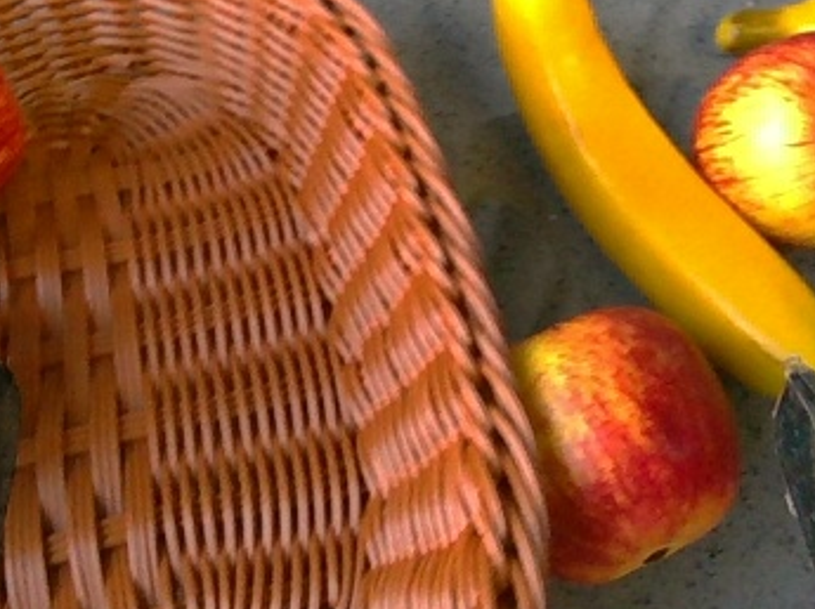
Counting only the direction the gripper points, the apple basket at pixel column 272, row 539 is ahead of the jaw tips by 10 cm.
To line the gripper up with the apple basket, it needs to move 2 cm to the left.
Along the gripper's pointing direction, the large banana at pixel column 629, row 185 lies ahead of the fingertips by 20 cm.
To line the gripper up with the large banana at pixel column 629, row 185, it needs to move 10 cm to the right.
